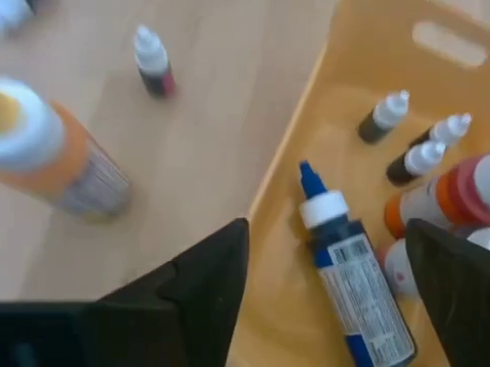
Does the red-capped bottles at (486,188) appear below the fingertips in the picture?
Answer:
no
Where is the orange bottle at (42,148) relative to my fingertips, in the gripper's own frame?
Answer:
9.6 centimeters to the left; 2.8 centimeters up; 1.4 centimeters forward
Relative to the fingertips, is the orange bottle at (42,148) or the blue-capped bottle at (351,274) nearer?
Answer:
the blue-capped bottle
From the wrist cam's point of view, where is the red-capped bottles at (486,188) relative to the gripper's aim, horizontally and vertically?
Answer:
7.2 centimeters to the right; 0.5 centimeters up
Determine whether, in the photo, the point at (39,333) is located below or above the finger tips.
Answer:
below
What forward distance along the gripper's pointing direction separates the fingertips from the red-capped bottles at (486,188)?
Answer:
3.6 centimeters
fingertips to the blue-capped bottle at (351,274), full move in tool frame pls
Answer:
1.9 centimeters to the right; 4.6 centimeters down; 4.6 centimeters forward
